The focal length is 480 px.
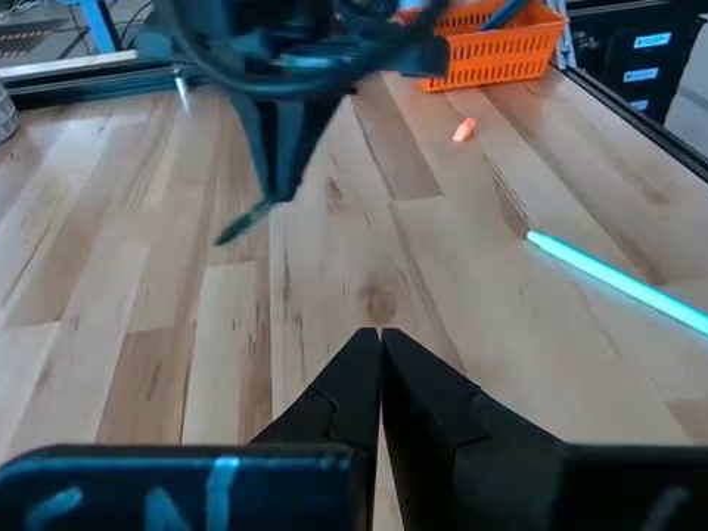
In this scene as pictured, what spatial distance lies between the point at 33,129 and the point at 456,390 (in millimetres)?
599

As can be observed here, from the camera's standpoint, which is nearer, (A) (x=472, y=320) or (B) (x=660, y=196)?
(A) (x=472, y=320)

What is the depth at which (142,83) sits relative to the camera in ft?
1.866

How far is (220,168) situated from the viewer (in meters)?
0.414

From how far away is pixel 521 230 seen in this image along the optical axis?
320 mm

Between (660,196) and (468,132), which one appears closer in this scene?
(660,196)

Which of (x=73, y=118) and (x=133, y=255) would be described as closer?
(x=133, y=255)

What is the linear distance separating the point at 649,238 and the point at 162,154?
402mm

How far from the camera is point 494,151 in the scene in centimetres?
39.9

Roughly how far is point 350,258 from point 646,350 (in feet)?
0.565

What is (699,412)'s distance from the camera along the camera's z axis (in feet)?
0.709

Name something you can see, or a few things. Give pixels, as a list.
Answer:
- crayon (241, 229)

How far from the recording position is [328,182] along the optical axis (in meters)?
0.383

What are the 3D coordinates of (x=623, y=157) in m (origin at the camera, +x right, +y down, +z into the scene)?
(0.210, -0.085, 0.377)

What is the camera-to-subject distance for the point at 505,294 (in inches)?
10.96

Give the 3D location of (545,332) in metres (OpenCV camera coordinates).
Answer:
(0.101, 0.036, 0.256)

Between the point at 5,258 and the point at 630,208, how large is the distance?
0.446 meters

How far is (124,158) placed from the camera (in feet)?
1.463
